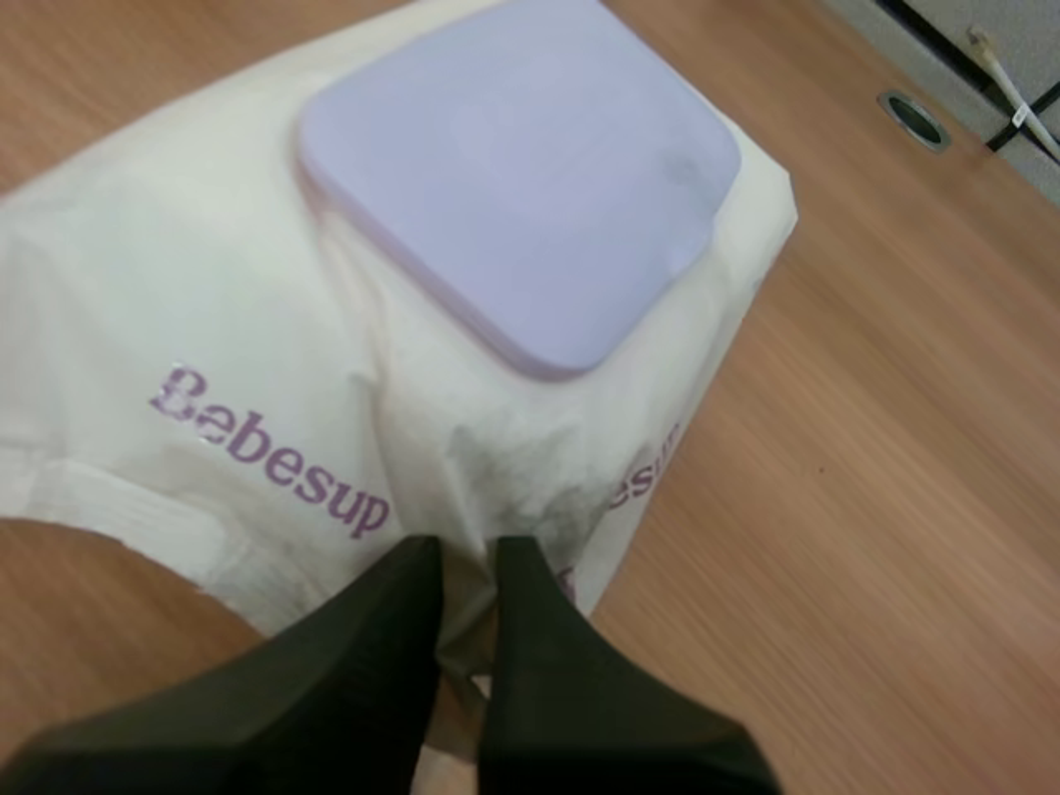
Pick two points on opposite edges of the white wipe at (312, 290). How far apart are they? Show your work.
Real size ≈ 13.6 cm
Edge pixels: (66, 163), (662, 472)
Size in pixels = √((662 - 66)² + (472 - 163)²) = 671 px
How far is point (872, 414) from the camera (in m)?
0.267
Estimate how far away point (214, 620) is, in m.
0.128
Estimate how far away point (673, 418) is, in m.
0.146
